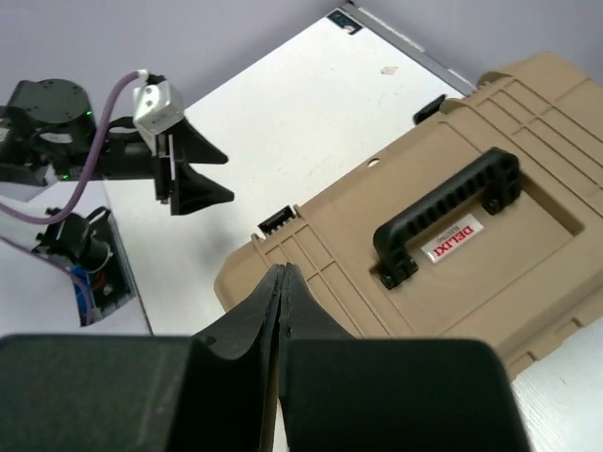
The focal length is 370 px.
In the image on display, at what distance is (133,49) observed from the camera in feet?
2.539

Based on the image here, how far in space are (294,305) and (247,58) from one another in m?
0.944

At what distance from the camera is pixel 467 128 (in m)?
0.384

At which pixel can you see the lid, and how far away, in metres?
(424, 226), 0.325 metres

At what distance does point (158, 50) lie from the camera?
801mm

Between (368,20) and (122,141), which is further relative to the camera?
(368,20)

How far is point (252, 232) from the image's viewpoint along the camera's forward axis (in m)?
0.669

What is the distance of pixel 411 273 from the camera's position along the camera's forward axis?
34.2 centimetres

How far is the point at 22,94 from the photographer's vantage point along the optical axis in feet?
1.170

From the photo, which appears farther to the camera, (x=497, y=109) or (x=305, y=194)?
(x=305, y=194)

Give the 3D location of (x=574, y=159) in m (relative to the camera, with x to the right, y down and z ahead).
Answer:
(0.254, -0.067, 0.339)

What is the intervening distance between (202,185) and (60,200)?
1.895 ft

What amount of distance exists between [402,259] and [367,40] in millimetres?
664

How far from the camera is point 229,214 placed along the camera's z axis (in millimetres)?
702

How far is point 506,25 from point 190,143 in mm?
506

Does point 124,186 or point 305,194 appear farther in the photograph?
point 124,186

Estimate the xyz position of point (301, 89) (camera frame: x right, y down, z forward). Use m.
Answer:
(-0.002, -0.309, 0.802)

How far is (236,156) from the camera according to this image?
76.4 cm
